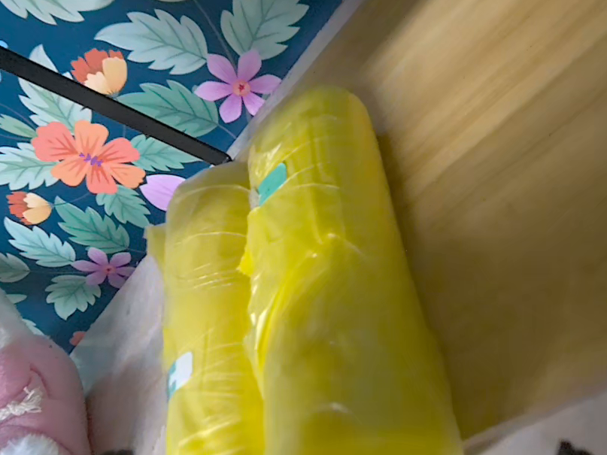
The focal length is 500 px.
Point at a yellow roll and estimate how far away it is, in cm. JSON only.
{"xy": [362, 435], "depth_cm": 10.9}
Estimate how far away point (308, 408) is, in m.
0.116
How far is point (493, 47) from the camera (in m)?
0.177
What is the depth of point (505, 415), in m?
0.132
